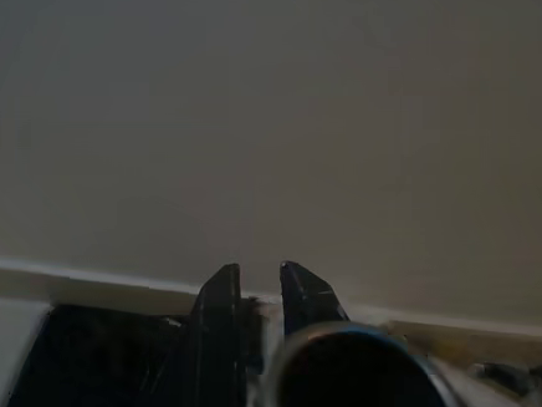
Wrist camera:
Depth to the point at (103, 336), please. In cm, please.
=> 75.5 centimeters.
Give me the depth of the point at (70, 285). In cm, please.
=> 79.6 centimeters.
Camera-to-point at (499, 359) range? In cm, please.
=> 82.7 centimeters.
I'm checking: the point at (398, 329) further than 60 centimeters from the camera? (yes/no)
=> Yes.
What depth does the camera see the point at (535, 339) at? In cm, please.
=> 79.8 centimeters.
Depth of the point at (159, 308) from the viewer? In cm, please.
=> 81.1 centimeters.
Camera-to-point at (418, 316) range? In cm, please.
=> 79.2 centimeters.
